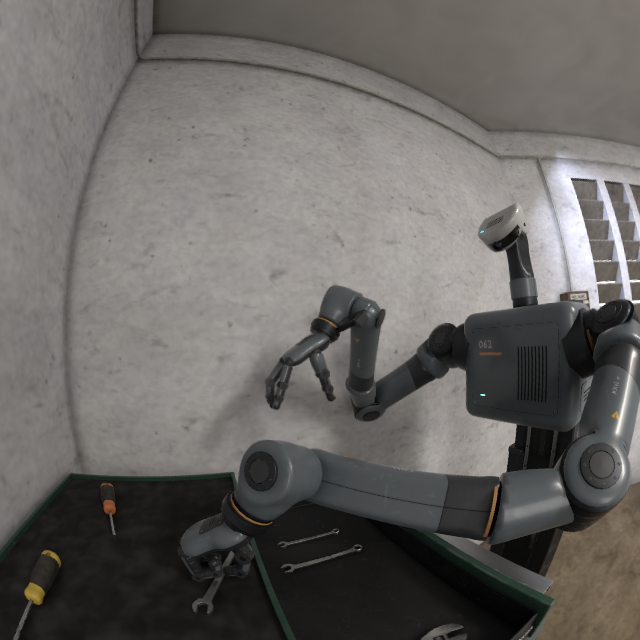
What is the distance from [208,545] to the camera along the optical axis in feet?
0.794

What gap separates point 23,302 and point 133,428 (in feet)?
1.445

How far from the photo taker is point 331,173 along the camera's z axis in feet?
3.064

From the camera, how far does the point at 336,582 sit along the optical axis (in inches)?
14.14

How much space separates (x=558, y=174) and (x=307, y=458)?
228.7 cm

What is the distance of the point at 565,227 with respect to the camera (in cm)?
131.2

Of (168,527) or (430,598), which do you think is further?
(168,527)

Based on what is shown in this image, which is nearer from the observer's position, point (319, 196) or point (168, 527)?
point (168, 527)

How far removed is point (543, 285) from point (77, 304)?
7.220ft

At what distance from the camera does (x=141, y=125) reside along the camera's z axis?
679mm

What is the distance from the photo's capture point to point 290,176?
0.872 m

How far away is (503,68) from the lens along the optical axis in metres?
0.900

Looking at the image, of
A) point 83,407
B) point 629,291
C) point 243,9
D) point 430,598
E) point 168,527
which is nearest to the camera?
point 430,598

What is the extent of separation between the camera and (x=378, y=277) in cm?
96.5

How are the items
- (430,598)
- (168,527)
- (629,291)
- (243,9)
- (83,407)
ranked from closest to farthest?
1. (430,598)
2. (168,527)
3. (83,407)
4. (243,9)
5. (629,291)

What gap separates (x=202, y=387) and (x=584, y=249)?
2218 millimetres

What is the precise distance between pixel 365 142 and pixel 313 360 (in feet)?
3.136

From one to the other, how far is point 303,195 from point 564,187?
6.086ft

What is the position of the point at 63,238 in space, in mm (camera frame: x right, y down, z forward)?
(-697, -221, 532)

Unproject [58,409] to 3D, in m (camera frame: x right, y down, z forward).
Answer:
(-0.670, 0.229, 0.488)

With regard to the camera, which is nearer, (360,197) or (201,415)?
(201,415)

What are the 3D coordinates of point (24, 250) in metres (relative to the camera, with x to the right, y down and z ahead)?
(-0.623, -0.147, 0.356)

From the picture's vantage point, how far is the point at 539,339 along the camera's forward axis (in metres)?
0.418
